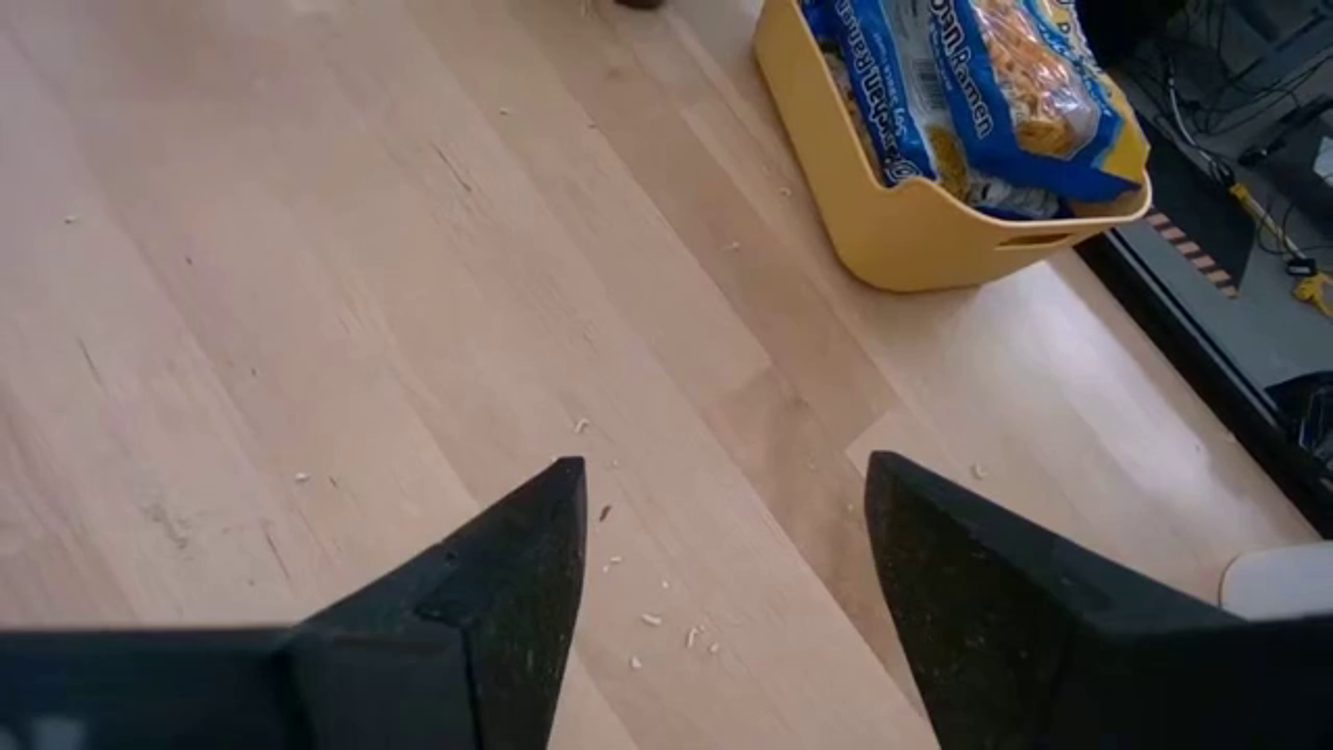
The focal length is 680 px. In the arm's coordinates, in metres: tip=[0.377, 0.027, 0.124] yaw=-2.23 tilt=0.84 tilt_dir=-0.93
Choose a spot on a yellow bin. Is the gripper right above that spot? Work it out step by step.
Yellow bin: at (938, 146)
Spot straight below the gripper: (575, 596)
Error right in the image ≈ 0.141 m
Error up in the image ≈ 0.190 m
Image right, in the arm's axes = (cos(yaw), sin(yaw)) = (cos(-2.23), sin(-2.23)) = (-0.612, -0.790)
Image up, in the arm's axes = (-sin(yaw), cos(yaw)) = (0.790, -0.612)
Move = error right * image right + error up * image up = 0.141 * (-0.612, -0.790) + 0.190 * (0.790, -0.612) = (0.064, -0.228) m
Goal = tip + move = (0.377, 0.027) + (0.064, -0.228) = (0.441, -0.201) m
Length of the move = sqrt(0.064^2 + (-0.228)^2) = 0.237 m
Lined up (within 0.02 m)? 0.237 >= 0.02, so no
